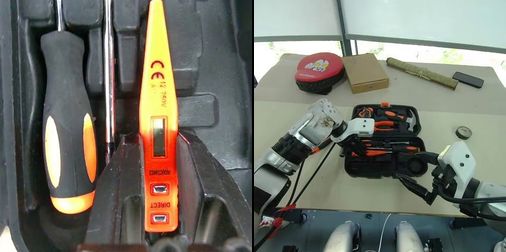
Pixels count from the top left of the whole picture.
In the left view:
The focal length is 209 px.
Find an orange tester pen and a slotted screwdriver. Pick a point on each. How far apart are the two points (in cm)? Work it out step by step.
Orange tester pen: pixel (156, 130), depth: about 9.0 cm
Slotted screwdriver: pixel (67, 152), depth: about 9.0 cm
Difference in the image plane: about 4.0 cm
Depth difference = 9.0 - 9.0 = 0.0 cm
Total distance = sqrt(difference in the image plane^2 + depth difference^2) = sqrt(4.0^2 + 0.0^2) = 4.0 cm
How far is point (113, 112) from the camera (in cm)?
9.8
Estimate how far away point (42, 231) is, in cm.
9.4
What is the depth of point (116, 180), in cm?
6.5
